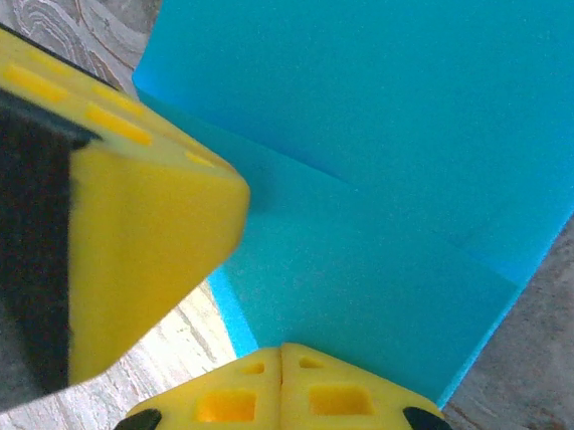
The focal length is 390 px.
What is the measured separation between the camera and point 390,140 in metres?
0.07

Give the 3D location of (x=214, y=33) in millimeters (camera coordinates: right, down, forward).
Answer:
(-17, -41, 89)

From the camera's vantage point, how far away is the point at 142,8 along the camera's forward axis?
10.3 centimetres

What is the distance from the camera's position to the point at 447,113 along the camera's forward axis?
66 mm

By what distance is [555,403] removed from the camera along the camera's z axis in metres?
0.07

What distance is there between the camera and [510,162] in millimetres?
62

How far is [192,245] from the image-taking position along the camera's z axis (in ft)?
0.21

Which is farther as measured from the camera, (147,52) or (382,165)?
(147,52)

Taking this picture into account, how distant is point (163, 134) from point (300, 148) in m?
0.03

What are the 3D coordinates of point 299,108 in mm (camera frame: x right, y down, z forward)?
(2, -22, 80)

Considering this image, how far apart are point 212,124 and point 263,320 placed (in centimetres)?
4.8

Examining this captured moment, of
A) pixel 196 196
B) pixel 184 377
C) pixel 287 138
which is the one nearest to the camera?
pixel 196 196

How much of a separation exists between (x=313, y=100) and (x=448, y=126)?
0.03 m

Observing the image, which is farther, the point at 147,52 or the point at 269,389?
the point at 147,52

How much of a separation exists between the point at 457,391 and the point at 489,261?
0.090 feet

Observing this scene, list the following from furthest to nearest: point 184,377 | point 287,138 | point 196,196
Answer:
point 184,377 → point 287,138 → point 196,196

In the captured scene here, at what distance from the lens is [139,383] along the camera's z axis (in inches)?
5.12

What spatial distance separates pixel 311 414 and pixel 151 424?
2.5 centimetres

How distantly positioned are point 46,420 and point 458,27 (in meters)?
0.21

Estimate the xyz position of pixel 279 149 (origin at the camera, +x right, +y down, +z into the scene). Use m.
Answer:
(-0.002, -0.014, 0.084)

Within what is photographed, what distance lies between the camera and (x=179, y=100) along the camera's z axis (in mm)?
98

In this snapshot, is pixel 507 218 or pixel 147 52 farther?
pixel 147 52

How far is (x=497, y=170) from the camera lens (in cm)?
6.3
